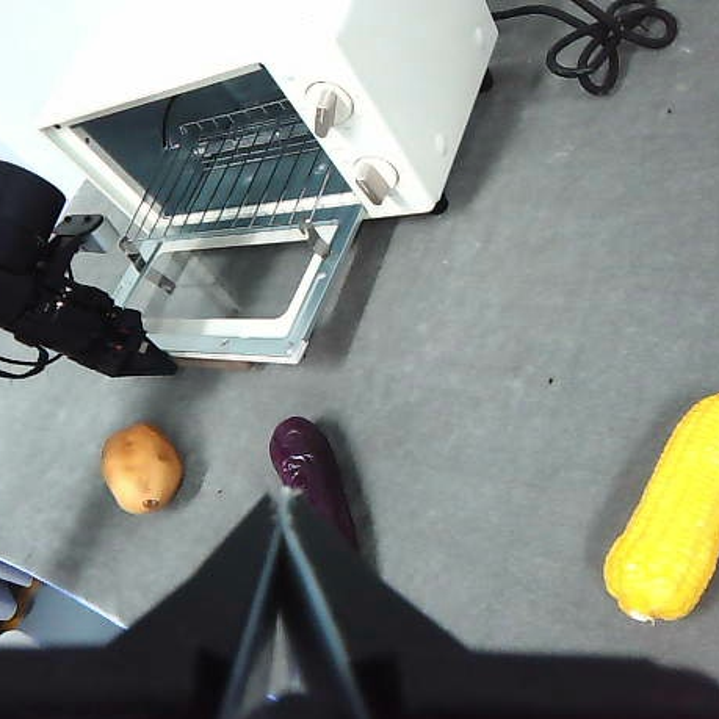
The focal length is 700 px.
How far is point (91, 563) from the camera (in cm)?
63.5
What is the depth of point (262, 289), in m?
0.696
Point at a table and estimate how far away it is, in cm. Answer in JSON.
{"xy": [513, 362], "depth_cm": 49.9}
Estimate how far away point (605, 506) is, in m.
0.418
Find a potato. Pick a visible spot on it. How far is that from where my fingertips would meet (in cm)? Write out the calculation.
Where the fingertips would meet: at (287, 509), depth ≈ 13.4 cm
Potato: at (143, 466), depth ≈ 59.1 cm
Ahead = object depth - fingertip depth = 59.1 - 13.4 = 45.7 cm
Right of the fingertips ≈ -12.1 cm
Down from the fingertips ≈ 5.2 cm
Total distance = sqrt(ahead^2 + right^2 + down^2) = sqrt(45.7^2 + (-12.1)^2 + 5.2^2) = 47.6 cm
